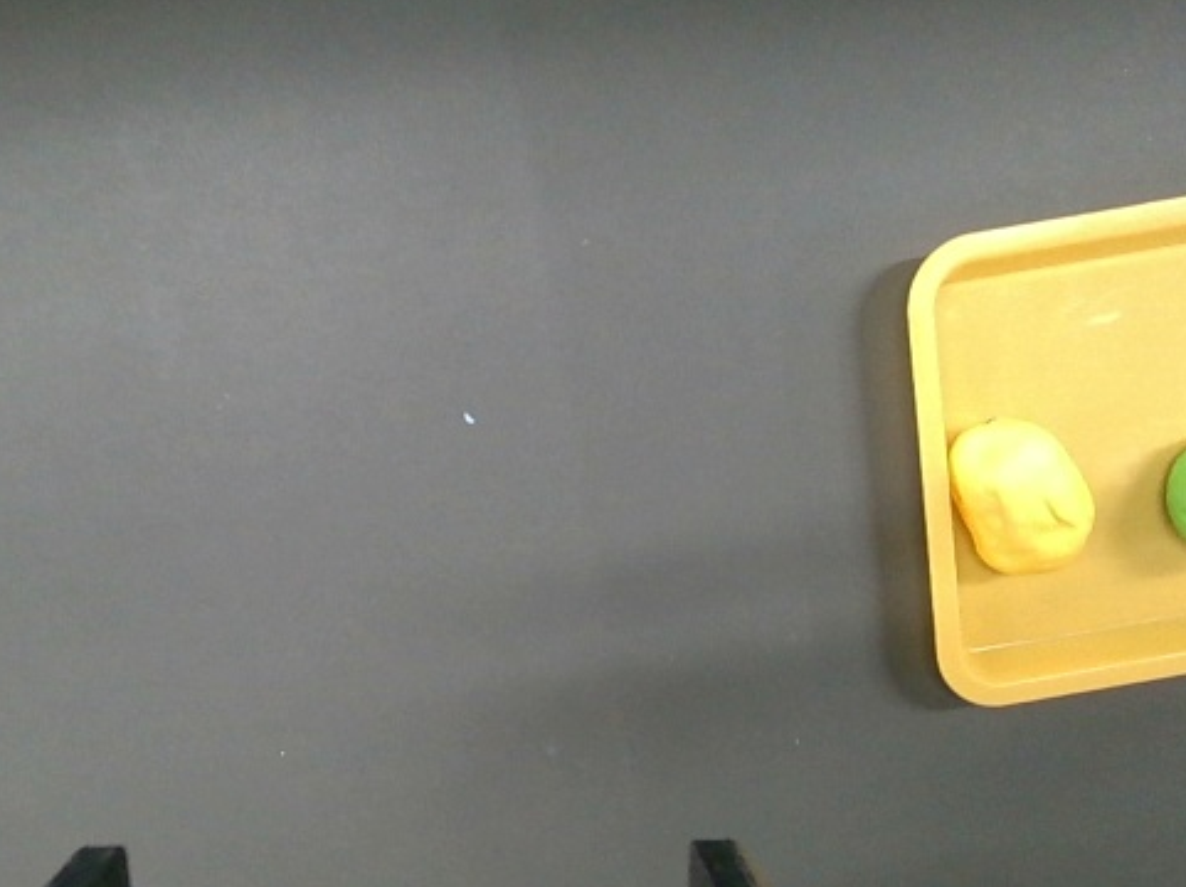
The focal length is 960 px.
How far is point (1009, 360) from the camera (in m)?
0.527
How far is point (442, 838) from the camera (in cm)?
57.1
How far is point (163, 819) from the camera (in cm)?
56.5
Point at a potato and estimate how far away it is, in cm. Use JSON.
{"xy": [1022, 496], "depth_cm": 49.2}
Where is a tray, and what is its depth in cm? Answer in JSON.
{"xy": [1098, 326], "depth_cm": 52.5}
